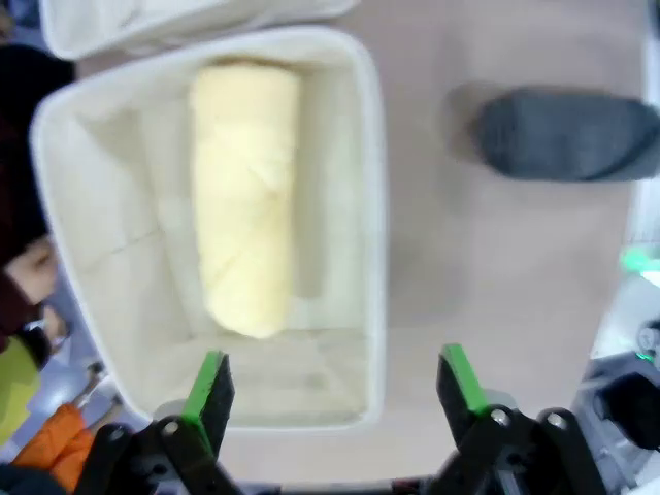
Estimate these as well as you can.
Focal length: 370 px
[request] From where this photo was taken, how far away is the yellow towel seen at (249,197)?
[a] 265.1 cm
[b] 57.2 cm
[c] 26.6 cm
[d] 123.2 cm
[reply] c
[request] does the basket seen at (373,259) exceed 9 cm in distance from the camera
[a] Yes
[b] No
[reply] a
[request] Taking depth into account, what's the distance between the surface at (645,341) and the yellow towel seen at (249,197)?
[a] 65.3 cm
[b] 124.6 cm
[c] 17.9 cm
[d] 34.2 cm
[reply] a
[request] closer to camera: the surface at (210,215) or the surface at (178,275)?
[a] the surface at (210,215)
[b] the surface at (178,275)
[reply] a
[request] Can you tell how far the surface at (645,341) is from the camera?
[a] 45.9 cm
[b] 23.9 cm
[reply] a
[request] Of the surface at (364,417) and the surface at (394,306), which is a longer way from the camera?
[a] the surface at (394,306)
[b] the surface at (364,417)
[reply] a
[request] The surface at (524,389) and the surface at (69,434): how much farther off is the second one?
[a] 213.7 cm
[b] 76.3 cm
[c] 127.7 cm
[d] 45.6 cm
[reply] b
